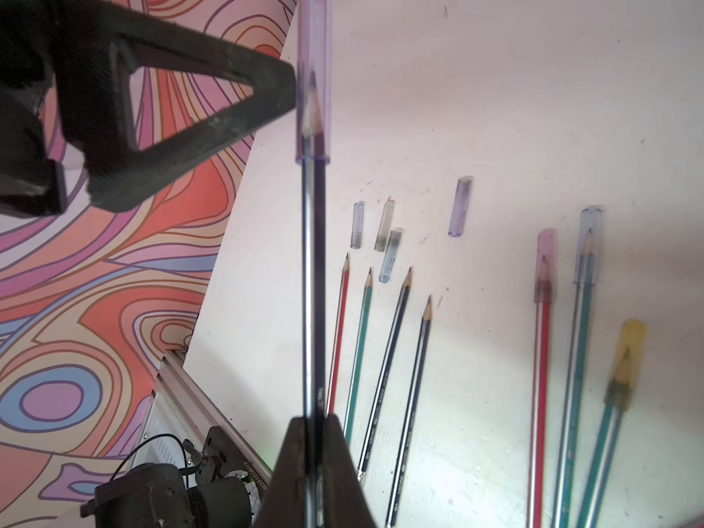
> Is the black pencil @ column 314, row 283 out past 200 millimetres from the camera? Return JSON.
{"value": false}
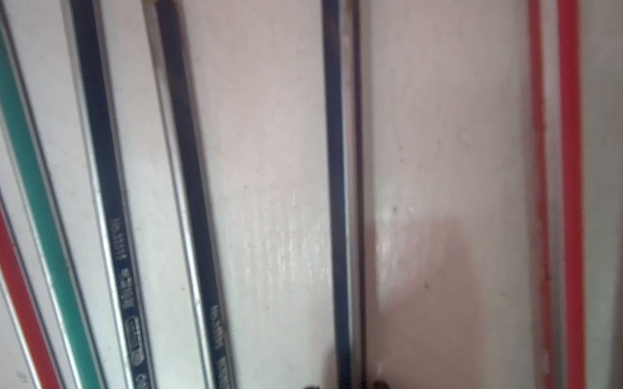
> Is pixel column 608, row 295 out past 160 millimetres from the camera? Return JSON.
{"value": false}
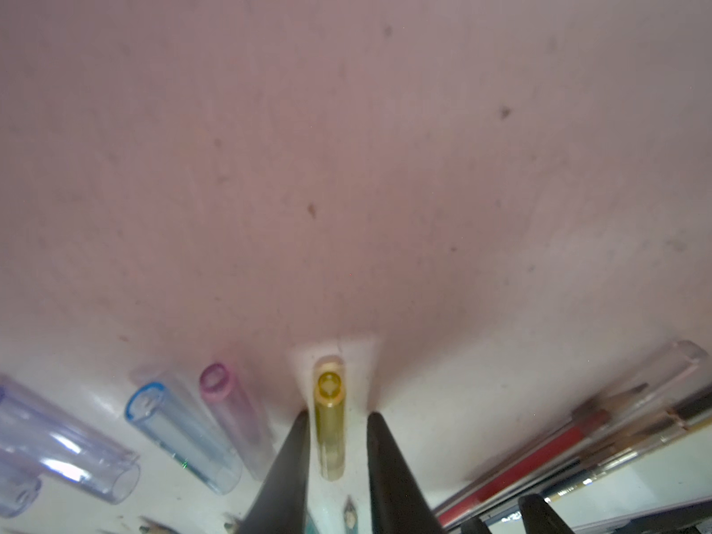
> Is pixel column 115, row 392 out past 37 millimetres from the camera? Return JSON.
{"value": true}
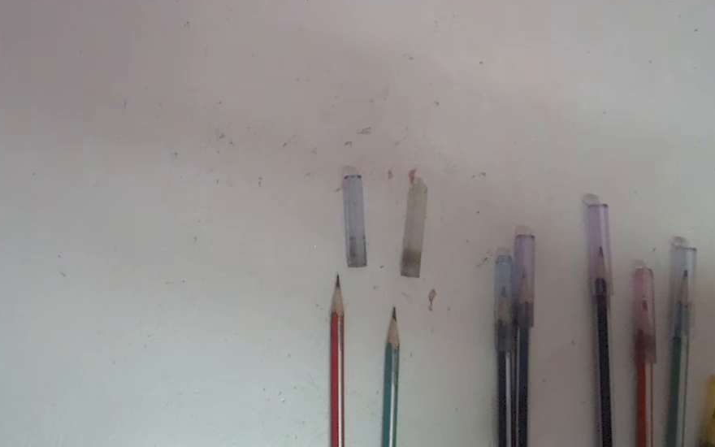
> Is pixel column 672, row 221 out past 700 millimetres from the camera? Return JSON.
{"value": false}
